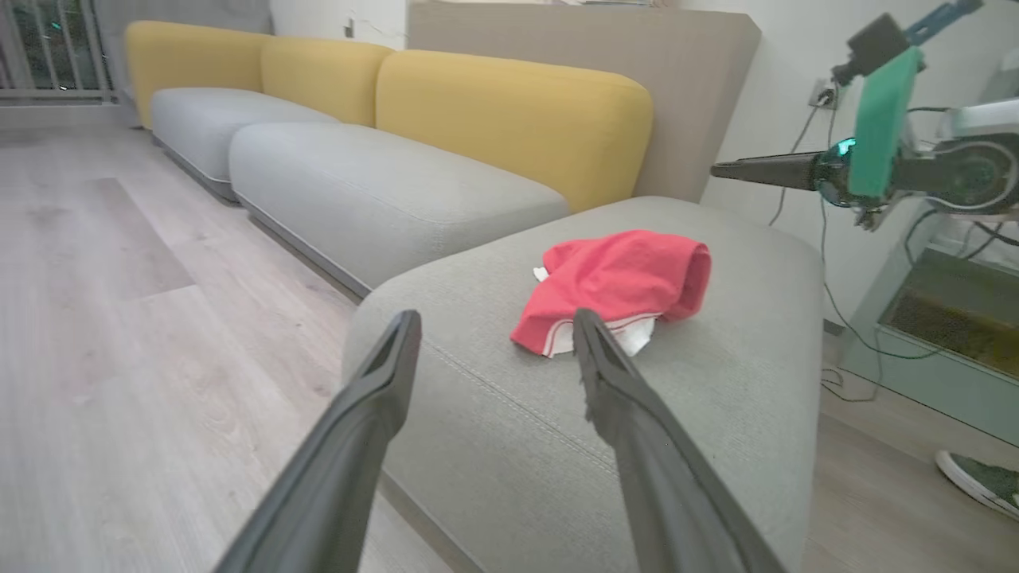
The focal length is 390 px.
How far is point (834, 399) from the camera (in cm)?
100.9
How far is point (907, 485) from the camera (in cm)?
77.4
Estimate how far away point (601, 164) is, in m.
1.144
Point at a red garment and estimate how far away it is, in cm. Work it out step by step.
Location: (631, 275)
Edge pixels: (525, 308), (710, 258)
Apparent size = sqrt((710 - 525)^2 + (308 - 258)^2) = 192 px
True size: about 20.2 cm
Depth = focal length * true size / apparent size = 390 * 20.2 / 192 = 41.0 cm
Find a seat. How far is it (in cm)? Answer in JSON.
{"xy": [500, 460], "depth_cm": 38.2}
